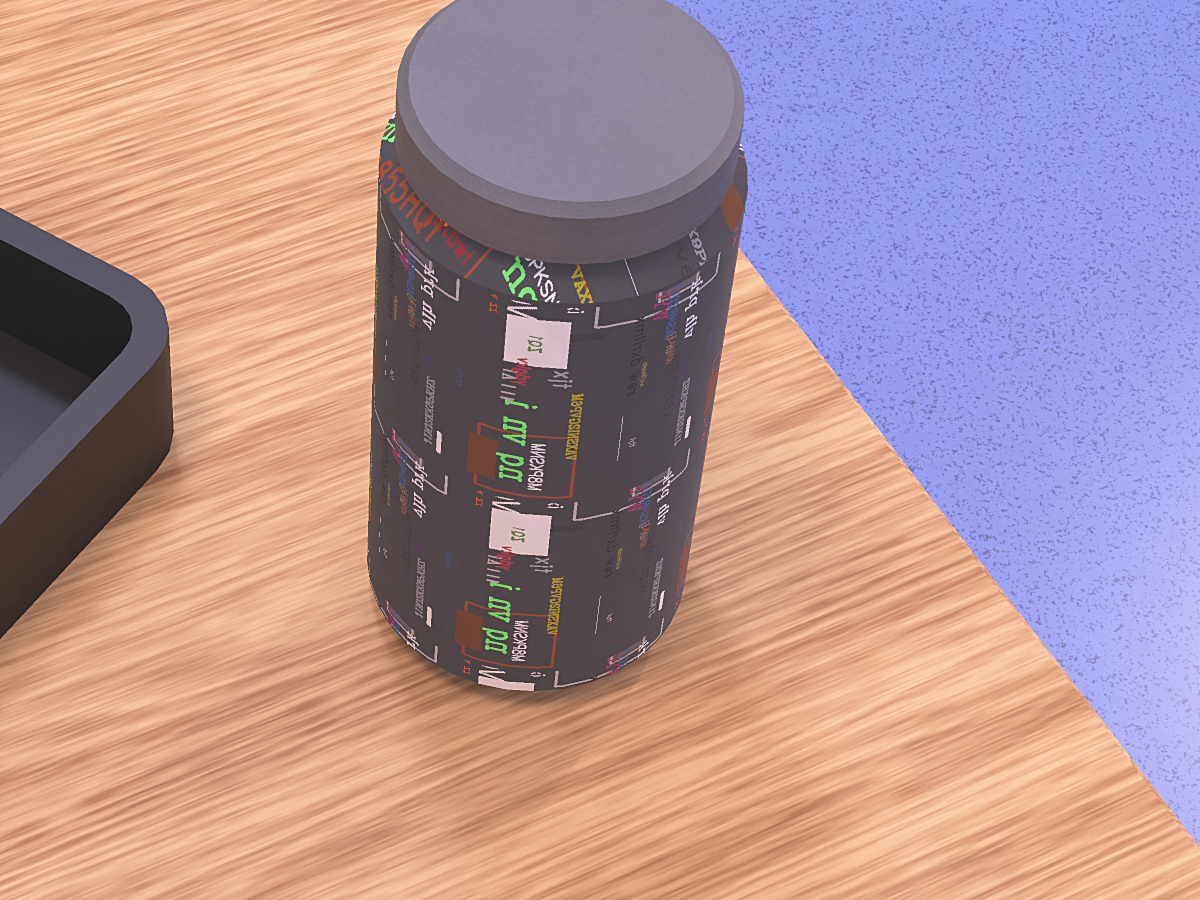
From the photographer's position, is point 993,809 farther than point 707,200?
Yes

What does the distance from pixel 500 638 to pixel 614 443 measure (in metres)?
0.061

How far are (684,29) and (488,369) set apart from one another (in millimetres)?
69

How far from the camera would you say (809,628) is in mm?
632

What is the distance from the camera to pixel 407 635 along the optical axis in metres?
0.612

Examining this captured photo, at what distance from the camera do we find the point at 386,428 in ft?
1.890

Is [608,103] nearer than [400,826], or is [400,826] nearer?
[608,103]

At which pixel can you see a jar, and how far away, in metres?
(548, 330), 0.527 metres

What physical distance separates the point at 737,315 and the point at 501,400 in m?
0.153

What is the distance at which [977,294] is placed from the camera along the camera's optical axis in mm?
1553

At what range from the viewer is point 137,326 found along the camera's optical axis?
0.627 meters

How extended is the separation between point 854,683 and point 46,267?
0.188 meters

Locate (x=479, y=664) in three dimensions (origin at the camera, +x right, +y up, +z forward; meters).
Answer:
(-0.024, -0.042, 0.605)

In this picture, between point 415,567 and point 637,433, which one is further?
point 415,567

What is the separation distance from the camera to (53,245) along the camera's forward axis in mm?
639

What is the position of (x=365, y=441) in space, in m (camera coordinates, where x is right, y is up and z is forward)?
(-0.050, 0.002, 0.655)

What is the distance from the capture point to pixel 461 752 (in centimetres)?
60.6

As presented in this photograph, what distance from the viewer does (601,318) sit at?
1.725ft
